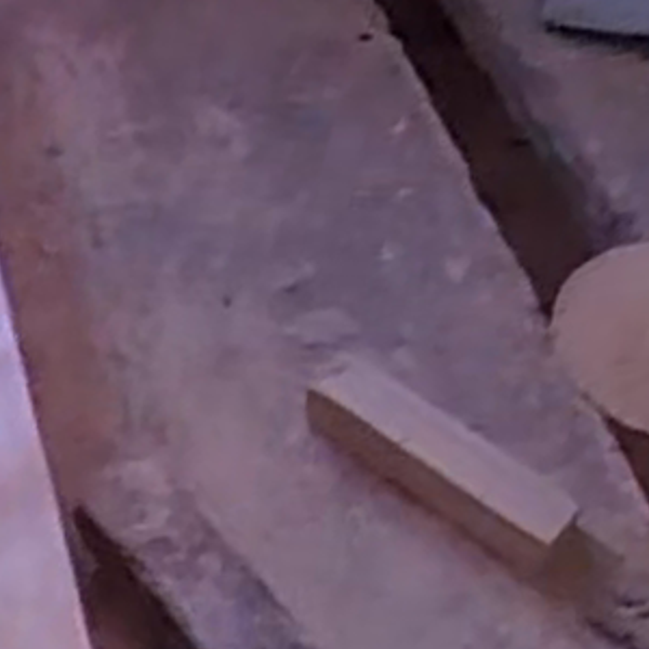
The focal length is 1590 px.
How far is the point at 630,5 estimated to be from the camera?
26.95 inches

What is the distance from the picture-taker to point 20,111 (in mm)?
708

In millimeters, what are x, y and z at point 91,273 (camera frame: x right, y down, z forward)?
(-92, -20, 634)

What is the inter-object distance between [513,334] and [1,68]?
292 mm

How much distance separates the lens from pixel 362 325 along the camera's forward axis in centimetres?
59.7

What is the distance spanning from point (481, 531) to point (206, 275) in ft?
0.553

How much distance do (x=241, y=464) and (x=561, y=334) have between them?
0.130 m

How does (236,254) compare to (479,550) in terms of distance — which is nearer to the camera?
(479,550)

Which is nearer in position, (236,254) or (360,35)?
(236,254)

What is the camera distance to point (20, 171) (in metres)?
0.675

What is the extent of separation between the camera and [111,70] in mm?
724

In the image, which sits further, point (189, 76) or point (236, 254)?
point (189, 76)

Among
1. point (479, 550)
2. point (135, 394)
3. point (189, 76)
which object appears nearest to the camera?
point (479, 550)

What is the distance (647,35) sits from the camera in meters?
0.687

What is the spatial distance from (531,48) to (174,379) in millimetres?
231

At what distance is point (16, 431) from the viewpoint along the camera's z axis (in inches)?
19.63

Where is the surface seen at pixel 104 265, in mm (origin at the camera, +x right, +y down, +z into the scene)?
(-88, -23, 637)

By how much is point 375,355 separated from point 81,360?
111mm

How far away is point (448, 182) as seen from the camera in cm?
66.0

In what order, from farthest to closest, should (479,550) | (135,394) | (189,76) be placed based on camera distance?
(189,76), (135,394), (479,550)

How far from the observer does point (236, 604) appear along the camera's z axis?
0.479m

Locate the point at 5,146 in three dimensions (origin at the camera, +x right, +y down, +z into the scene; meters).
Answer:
(-0.137, -0.076, 0.690)

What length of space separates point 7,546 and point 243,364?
155 millimetres
